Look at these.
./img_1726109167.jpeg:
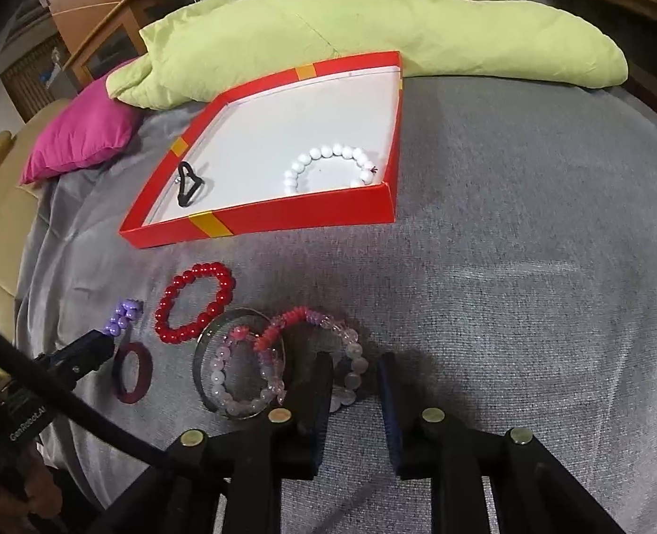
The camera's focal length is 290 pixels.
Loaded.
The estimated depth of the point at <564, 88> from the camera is 22.5 centimeters.
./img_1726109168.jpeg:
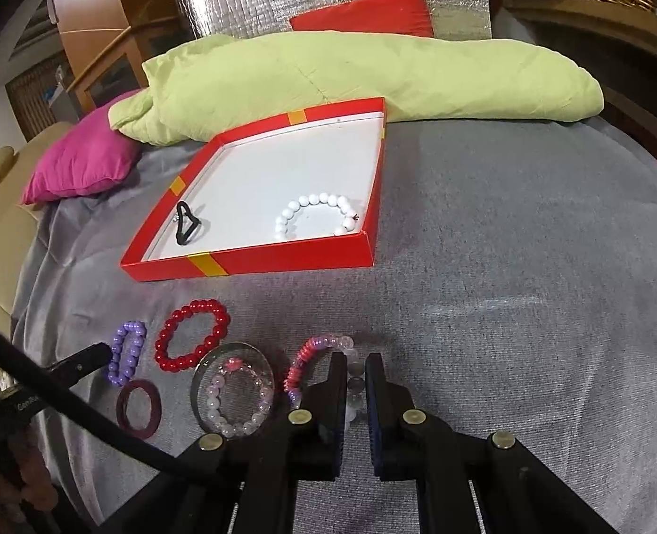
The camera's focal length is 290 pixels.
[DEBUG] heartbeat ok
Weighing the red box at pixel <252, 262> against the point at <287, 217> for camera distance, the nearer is the red box at pixel <252, 262>.
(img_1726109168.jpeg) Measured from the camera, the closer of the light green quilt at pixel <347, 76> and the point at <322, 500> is the point at <322, 500>.
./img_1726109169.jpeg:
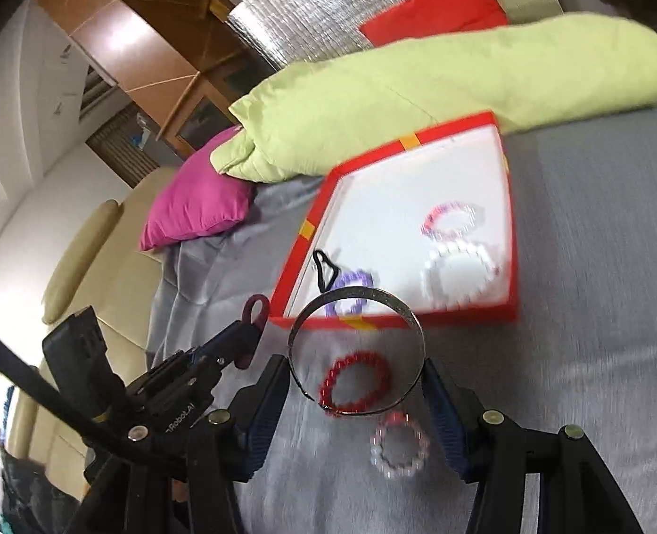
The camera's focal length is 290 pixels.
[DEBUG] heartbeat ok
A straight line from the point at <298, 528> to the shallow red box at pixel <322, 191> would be 42.2 centimeters long.
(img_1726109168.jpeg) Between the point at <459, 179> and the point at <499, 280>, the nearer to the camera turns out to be the point at <499, 280>.
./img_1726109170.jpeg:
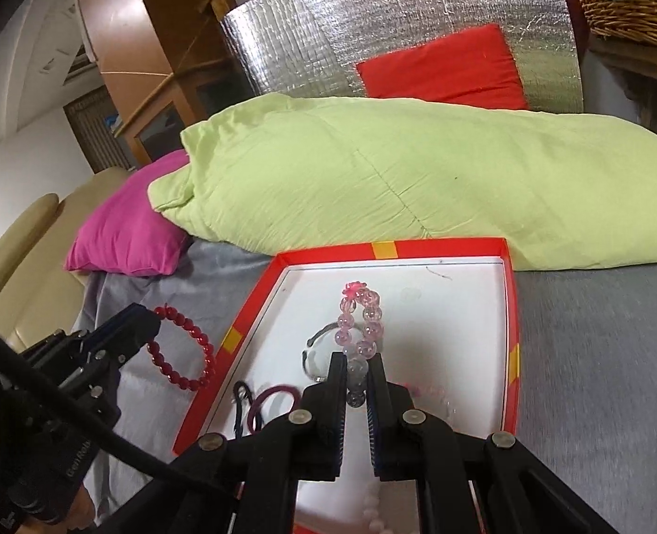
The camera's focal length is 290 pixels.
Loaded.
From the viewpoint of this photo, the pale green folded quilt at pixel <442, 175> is 23.6 centimeters away.
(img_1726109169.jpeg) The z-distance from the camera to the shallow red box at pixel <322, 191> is 42.9 centimeters.
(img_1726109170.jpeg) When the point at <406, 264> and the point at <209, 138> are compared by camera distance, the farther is the point at <209, 138>.
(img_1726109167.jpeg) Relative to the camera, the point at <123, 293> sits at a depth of 22.2 centimeters.
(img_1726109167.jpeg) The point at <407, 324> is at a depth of 13.2 centimeters.
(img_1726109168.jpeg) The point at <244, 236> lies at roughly 24.7 centimeters from the camera.
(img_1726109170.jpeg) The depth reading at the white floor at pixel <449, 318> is 22.6 centimeters.
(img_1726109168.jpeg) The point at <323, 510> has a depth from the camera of 10.3 centimeters.
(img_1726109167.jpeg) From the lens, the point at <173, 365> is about 16.0 centimeters away.
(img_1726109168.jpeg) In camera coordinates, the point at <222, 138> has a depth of 41.1 centimeters.
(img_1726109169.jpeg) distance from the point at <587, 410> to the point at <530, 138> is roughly 29.1 centimeters
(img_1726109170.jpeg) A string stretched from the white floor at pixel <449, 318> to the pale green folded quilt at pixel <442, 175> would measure 12.7 centimeters.
